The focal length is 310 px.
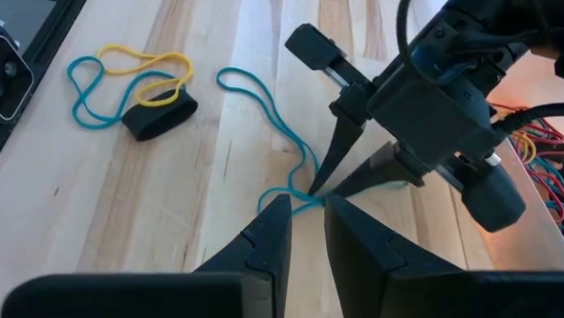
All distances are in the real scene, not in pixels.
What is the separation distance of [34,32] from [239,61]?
17.0 centimetres

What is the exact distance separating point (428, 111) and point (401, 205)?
0.393 ft

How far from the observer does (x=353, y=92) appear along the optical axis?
22.1cm

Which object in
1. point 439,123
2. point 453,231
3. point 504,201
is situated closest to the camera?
point 439,123

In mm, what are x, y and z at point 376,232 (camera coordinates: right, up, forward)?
(23, -18, 77)

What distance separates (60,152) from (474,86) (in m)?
0.28

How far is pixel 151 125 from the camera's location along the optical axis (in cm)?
23.3

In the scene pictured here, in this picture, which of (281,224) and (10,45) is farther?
(10,45)

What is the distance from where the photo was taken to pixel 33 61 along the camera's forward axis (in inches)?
9.64

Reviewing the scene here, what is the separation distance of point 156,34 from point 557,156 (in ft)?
1.42

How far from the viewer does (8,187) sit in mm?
202

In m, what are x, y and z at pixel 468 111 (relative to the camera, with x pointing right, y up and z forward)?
(0.103, 0.026, 0.169)

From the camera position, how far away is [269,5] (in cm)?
35.3

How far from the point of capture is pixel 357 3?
400 millimetres

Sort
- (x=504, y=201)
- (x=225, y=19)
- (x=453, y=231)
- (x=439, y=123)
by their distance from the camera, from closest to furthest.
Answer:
(x=439, y=123)
(x=504, y=201)
(x=453, y=231)
(x=225, y=19)

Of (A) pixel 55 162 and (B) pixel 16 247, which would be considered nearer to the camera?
(B) pixel 16 247

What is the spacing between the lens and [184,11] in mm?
316

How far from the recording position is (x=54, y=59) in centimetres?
25.2

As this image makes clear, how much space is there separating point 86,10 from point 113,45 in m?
0.05

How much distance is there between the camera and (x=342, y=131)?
22.5 centimetres

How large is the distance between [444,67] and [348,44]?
0.632 feet

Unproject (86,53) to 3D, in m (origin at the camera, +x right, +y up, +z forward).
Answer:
(-0.166, 0.089, 0.263)
